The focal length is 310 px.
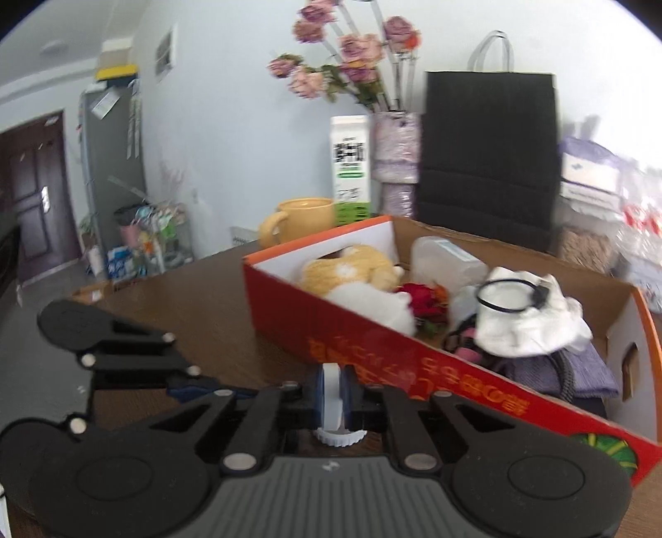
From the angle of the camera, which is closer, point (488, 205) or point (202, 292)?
point (202, 292)

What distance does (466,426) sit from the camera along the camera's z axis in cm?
6.7

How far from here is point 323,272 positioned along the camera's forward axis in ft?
0.871

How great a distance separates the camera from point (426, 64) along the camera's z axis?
50.1 cm

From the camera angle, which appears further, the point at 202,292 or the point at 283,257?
the point at 202,292

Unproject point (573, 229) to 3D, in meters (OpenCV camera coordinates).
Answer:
(0.381, -0.109, 0.365)

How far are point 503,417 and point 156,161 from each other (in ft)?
8.087

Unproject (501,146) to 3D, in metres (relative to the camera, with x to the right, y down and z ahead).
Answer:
(0.279, -0.249, 0.405)

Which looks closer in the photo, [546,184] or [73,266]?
[546,184]

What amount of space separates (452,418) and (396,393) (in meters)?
0.022

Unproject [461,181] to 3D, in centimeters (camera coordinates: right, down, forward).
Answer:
(23.0, -20.6, 48.1)

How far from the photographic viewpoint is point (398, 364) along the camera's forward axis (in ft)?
0.540

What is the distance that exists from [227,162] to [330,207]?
0.957m

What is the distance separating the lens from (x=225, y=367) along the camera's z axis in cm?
24.3

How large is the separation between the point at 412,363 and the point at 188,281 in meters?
0.358

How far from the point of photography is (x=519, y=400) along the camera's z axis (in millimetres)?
115

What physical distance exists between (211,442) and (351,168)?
59.0 cm

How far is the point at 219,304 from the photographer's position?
13.45 inches

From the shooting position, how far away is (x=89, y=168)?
1.779 m

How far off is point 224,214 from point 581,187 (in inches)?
54.09

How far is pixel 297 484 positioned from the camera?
49 millimetres

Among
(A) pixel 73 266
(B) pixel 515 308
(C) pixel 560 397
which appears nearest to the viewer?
(C) pixel 560 397

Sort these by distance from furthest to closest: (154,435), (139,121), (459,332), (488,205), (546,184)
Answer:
1. (139,121)
2. (488,205)
3. (546,184)
4. (459,332)
5. (154,435)
